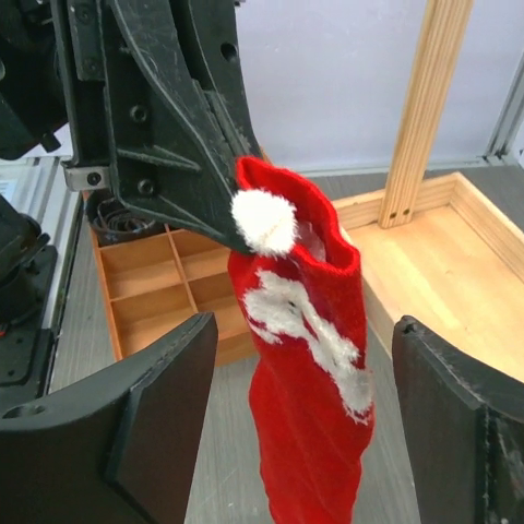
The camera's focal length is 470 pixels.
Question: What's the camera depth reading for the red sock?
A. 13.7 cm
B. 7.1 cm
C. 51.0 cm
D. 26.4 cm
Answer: A

